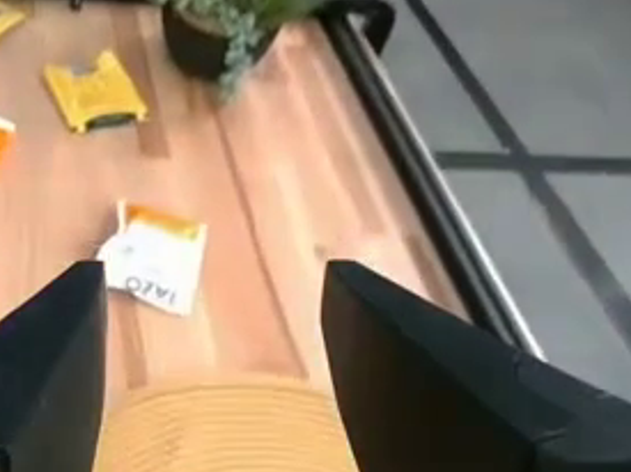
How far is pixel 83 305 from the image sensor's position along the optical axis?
8.5 cm

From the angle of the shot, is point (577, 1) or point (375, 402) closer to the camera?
point (375, 402)

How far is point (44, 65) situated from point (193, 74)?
0.408 ft

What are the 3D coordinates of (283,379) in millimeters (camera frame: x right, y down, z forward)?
(-21, 84, 457)

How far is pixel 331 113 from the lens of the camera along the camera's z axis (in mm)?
644

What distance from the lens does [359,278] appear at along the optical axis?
0.333 feet

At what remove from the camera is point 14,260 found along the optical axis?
0.445 meters

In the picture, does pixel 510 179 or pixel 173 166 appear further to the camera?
pixel 510 179

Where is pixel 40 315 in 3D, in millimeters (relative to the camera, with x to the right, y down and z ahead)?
(-31, 9, 81)

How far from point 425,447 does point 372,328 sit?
0.015 metres

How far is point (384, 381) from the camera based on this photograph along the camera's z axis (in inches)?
3.54

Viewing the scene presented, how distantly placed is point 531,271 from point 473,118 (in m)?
0.547

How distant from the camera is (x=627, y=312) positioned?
1925 mm

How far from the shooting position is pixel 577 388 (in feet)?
0.252

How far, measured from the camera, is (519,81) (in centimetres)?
246.6

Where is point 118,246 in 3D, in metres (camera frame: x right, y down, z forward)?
(-0.126, 0.007, 0.467)

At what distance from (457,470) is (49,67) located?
0.557 meters

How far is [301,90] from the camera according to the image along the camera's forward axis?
651 mm

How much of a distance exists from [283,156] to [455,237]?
13.9cm

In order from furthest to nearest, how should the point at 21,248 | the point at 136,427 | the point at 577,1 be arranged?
the point at 577,1
the point at 21,248
the point at 136,427

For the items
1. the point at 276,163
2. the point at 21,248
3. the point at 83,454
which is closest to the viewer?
the point at 83,454

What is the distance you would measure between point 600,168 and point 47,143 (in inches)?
79.70

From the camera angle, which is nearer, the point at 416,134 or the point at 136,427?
the point at 136,427
